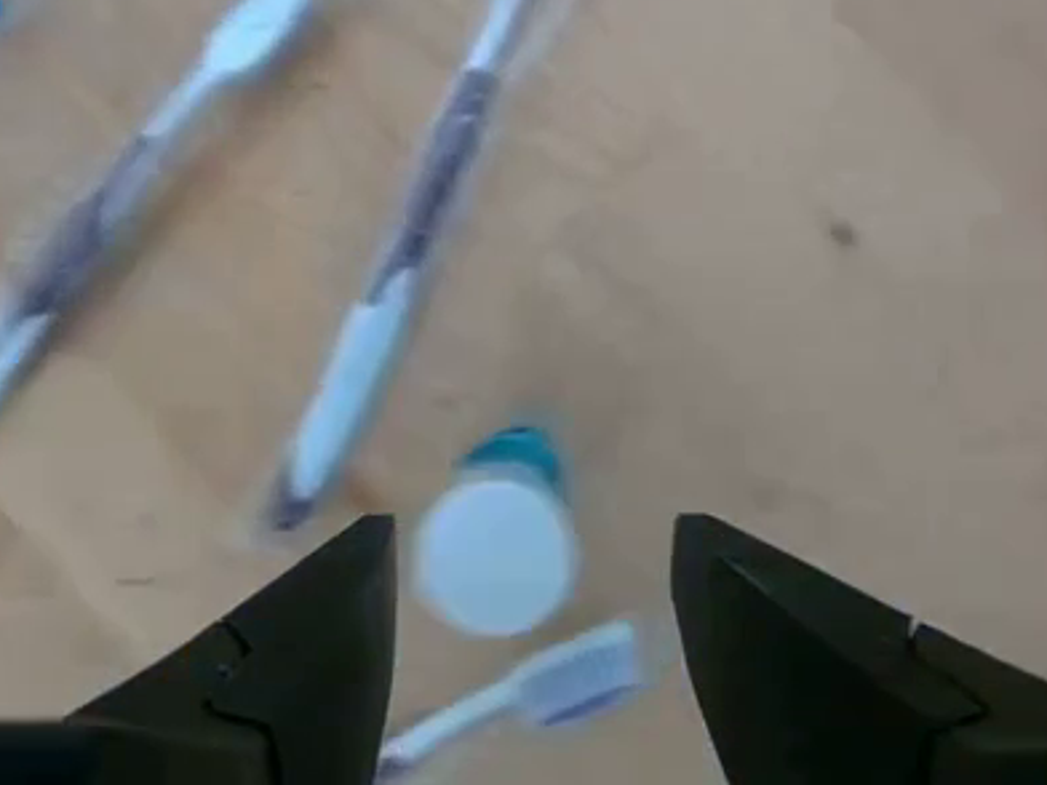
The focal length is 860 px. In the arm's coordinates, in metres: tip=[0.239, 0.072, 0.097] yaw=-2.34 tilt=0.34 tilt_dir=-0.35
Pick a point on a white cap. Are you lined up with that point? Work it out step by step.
White cap: pixel (495, 538)
Where the gripper would land: (541, 511)
Gap right in the picture ~ -0.007 m
Gap up in the picture ~ -0.004 m
Picture right, in the arm's axes = (cos(yaw), sin(yaw)) = (cos(-2.34), sin(-2.34)) = (-0.696, -0.718)
Picture up, in the arm's axes = (-sin(yaw), cos(yaw)) = (0.718, -0.696)
Move = gap right * picture right + gap up * picture up = -0.007 * (-0.696, -0.718) + (-0.004) * (0.718, -0.696) = (0.002, 0.008) m
Goal = tip + move = (0.239, 0.072) + (0.002, 0.008) = (0.241, 0.080) m
Distance to move = sqrt(0.002**2 + 0.008**2) = 0.008 m
Lined up (within 0.02 m)? 0.008 < 0.02, so yes
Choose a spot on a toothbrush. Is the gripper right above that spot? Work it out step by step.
Toothbrush: pixel (252, 36)
Where the gripper would land: (541, 511)
Gap right in the picture ~ -0.075 m
Gap up in the picture ~ 0.103 m
Picture right, in the arm's axes = (cos(yaw), sin(yaw)) = (cos(-2.34), sin(-2.34)) = (-0.696, -0.718)
Picture up, in the arm's axes = (-sin(yaw), cos(yaw)) = (0.718, -0.696)
Move = gap right * picture right + gap up * picture up = -0.075 * (-0.696, -0.718) + 0.103 * (0.718, -0.696) = (0.126, -0.018) m
Goal = tip + move = (0.239, 0.072) + (0.126, -0.018) = (0.365, 0.054) m
Distance to move = sqrt(0.126**2 + (-0.018)**2) = 0.127 m
Lined up (within 0.02 m)? 0.127 >= 0.02, so no
